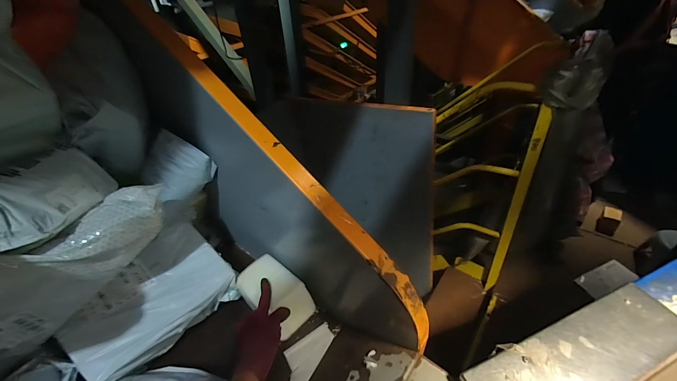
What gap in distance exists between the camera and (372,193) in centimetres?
147.7

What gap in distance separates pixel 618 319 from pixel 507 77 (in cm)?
141.4

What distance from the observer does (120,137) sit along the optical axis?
1.747ft

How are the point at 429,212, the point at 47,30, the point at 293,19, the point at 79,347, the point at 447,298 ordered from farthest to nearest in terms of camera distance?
1. the point at 293,19
2. the point at 447,298
3. the point at 429,212
4. the point at 79,347
5. the point at 47,30

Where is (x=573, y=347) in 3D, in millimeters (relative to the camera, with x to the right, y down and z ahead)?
(374, 249, 482)

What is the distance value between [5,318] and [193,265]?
0.272 metres

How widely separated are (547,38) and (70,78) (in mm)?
1875

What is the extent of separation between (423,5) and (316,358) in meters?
1.910

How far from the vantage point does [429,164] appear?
118.3 cm

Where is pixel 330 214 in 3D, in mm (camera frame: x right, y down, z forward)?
(-12, 37, 470)

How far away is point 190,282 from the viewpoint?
626 mm

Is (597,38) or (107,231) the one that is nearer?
(107,231)

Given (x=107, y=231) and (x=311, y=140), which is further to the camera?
(x=311, y=140)

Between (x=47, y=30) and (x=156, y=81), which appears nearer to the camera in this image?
(x=47, y=30)

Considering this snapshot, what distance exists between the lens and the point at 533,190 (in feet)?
4.164

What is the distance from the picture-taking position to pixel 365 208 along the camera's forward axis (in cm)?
155.6

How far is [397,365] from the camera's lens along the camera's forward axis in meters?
0.512

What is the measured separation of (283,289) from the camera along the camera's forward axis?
0.612 metres

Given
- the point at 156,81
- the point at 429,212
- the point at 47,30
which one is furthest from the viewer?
the point at 429,212

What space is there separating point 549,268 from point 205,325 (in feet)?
5.593

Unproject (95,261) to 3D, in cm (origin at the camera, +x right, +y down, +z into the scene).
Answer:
(-37.9, 11.1, 47.4)

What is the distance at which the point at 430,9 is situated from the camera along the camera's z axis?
1.778 meters

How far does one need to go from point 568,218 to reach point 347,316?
1455 millimetres
